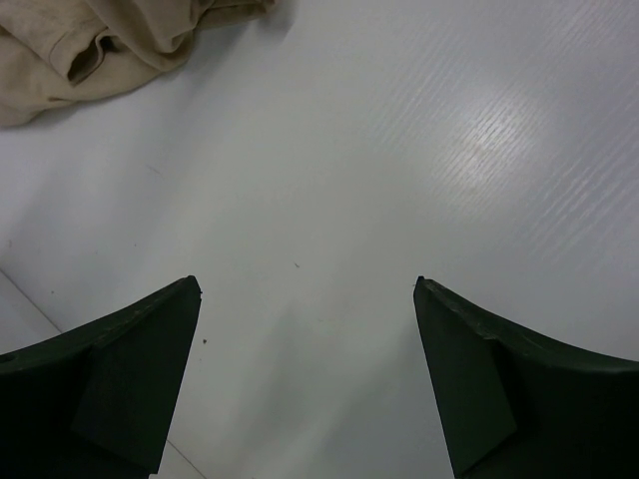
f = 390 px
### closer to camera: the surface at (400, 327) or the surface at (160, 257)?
the surface at (400, 327)

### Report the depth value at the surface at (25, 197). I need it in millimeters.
roughly 338 millimetres

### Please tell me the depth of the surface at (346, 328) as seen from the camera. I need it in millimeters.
roughly 239 millimetres

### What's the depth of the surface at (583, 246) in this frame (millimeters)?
roughly 198 millimetres

